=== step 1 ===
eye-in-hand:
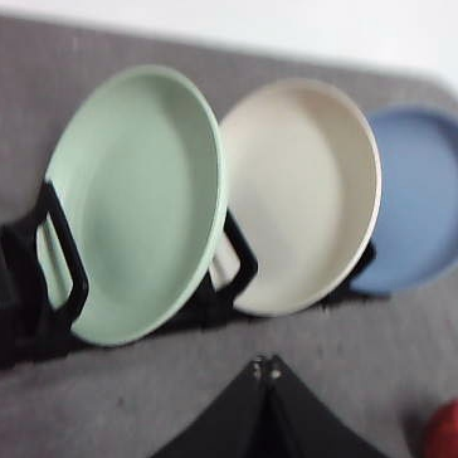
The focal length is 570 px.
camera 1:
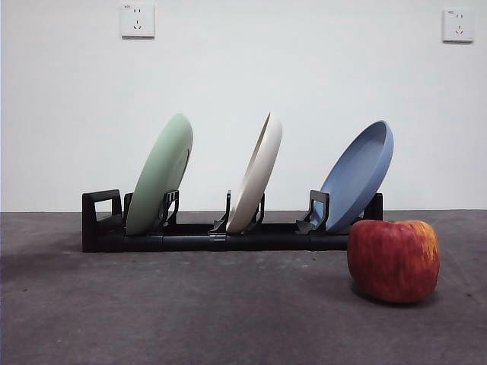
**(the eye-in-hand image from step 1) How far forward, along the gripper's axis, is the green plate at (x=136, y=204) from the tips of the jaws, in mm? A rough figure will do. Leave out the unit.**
295

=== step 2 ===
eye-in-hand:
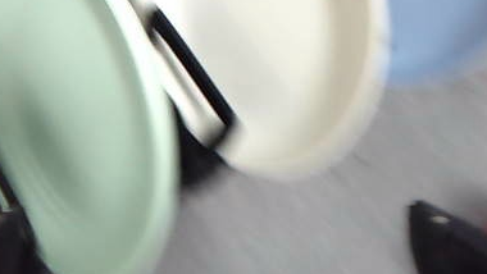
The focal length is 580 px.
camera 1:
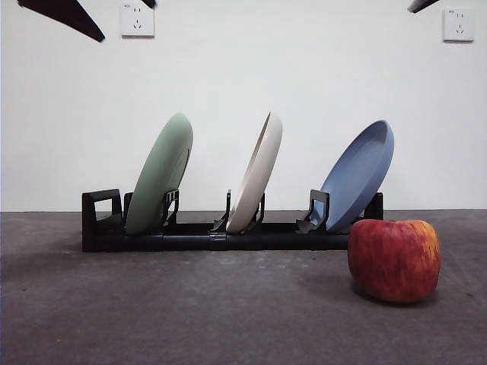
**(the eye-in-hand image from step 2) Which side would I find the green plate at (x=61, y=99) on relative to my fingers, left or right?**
left

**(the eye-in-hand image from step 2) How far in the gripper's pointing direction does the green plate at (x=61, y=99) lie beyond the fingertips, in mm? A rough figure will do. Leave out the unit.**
184

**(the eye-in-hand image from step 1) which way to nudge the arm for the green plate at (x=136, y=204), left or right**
left

